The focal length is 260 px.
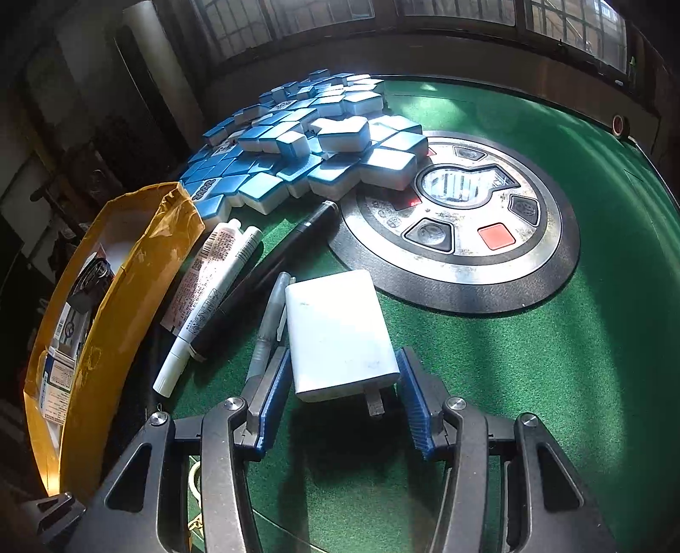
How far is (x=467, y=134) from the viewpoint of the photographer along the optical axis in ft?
0.79

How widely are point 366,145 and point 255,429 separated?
22.6cm

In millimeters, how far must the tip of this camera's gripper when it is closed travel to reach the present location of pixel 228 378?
75

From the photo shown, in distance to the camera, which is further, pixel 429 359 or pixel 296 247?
pixel 296 247

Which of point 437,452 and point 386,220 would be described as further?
point 386,220

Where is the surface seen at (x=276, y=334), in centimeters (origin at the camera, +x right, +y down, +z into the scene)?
(-3.8, 2.7, 14.8)

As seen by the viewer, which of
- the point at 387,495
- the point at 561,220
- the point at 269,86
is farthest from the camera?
the point at 269,86

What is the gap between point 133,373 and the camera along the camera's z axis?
157mm

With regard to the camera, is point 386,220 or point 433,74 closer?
point 386,220

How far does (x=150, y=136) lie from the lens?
1029 millimetres

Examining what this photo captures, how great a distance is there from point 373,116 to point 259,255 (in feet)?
0.70

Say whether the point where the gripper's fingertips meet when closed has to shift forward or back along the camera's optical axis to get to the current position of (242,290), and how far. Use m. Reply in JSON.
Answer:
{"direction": "forward", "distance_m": 0.031}

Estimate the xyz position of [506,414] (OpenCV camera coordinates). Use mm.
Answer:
(83, 64, 101)

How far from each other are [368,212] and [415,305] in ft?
0.28

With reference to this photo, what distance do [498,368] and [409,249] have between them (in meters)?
0.09

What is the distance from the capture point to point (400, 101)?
335mm

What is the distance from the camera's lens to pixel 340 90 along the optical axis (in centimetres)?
29.6

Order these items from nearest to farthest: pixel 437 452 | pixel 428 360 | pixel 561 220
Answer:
1. pixel 437 452
2. pixel 428 360
3. pixel 561 220

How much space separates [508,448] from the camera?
2.34 inches

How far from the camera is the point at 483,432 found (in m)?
0.06

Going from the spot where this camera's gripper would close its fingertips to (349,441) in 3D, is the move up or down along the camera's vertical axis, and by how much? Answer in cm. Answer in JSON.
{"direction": "down", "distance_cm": 3.9}

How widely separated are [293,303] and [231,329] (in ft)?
0.21

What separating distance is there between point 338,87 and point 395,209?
0.28 m

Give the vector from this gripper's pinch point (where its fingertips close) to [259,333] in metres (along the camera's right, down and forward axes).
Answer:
(-0.049, -0.010, 0.016)

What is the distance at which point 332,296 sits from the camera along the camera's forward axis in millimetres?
121

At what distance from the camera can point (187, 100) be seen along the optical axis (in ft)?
3.78

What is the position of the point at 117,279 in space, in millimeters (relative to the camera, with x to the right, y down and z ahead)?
(-147, -6, 124)
